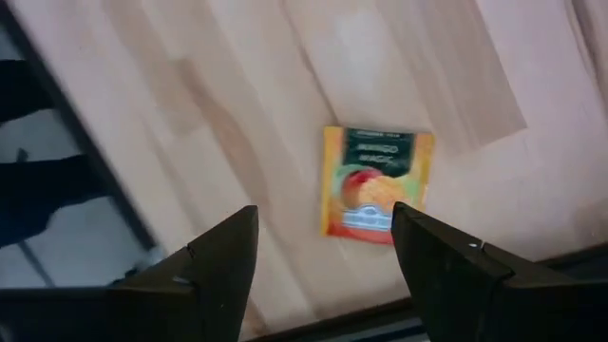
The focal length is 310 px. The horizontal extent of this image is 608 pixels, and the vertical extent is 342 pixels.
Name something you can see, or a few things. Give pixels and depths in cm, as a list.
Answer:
- orange-yellow sachet (377, 183): 19.8 cm

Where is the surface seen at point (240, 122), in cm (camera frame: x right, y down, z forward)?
(-4.3, -3.2, 21.5)

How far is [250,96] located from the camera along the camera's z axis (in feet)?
0.682

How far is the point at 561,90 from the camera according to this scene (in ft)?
0.534

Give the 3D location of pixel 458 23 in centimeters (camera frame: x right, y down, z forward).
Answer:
(8.5, -7.9, 16.7)

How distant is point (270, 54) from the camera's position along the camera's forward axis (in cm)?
19.7

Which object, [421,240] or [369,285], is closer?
[421,240]

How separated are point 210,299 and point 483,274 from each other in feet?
0.183

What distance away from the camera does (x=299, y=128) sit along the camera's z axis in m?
0.206

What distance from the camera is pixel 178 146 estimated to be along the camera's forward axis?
0.766ft

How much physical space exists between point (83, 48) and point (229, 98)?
0.123 metres

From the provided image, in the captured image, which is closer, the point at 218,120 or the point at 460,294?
the point at 460,294

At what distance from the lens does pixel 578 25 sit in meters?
0.154

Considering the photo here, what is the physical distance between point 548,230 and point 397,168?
96 millimetres

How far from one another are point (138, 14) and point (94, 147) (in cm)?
11.4

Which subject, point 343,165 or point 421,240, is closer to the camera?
point 421,240

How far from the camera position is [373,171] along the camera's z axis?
0.646 ft

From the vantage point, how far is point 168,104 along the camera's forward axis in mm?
225
